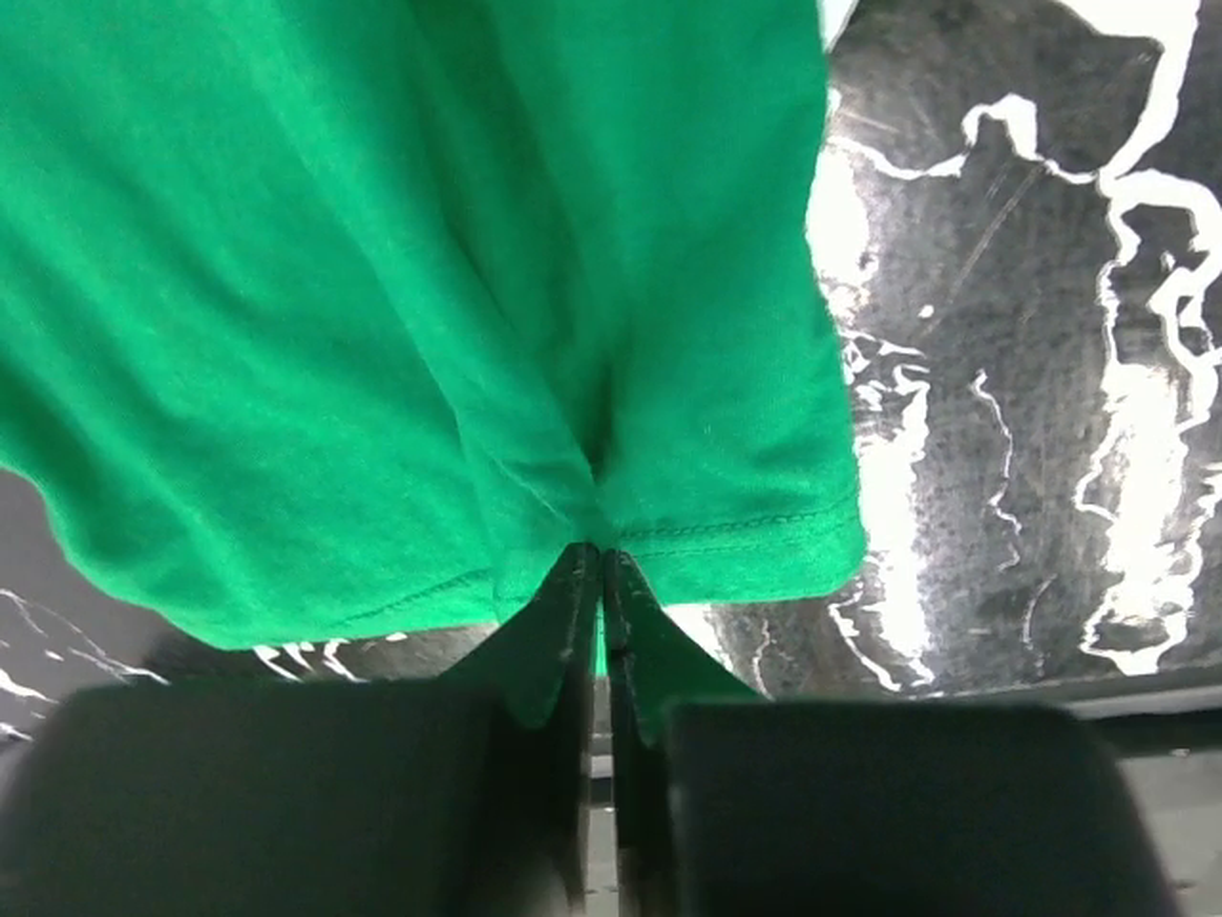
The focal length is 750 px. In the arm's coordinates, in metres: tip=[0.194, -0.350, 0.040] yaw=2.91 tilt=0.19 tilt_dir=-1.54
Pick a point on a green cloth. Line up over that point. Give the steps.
Green cloth: at (401, 297)
Where the gripper would land: (607, 529)
Offset right in the image ≈ -0.036 m
Offset up in the image ≈ 0.051 m
Image right, in the arm's axes = (cos(yaw), sin(yaw)) = (cos(2.91), sin(2.91)) = (-0.973, 0.230)
Image up, in the arm's axes = (-sin(yaw), cos(yaw)) = (-0.230, -0.973)
Move = offset right × image right + offset up × image up = -0.036 × (-0.973, 0.230) + 0.051 × (-0.230, -0.973) = (0.023, -0.058) m
Target = tip + move = (0.194, -0.350) + (0.023, -0.058) = (0.217, -0.408) m
Length of the move = √(0.023² + (-0.058)²) = 0.062 m
Already lined up (within 0.02 m)? 0.062 ≥ 0.02, so no
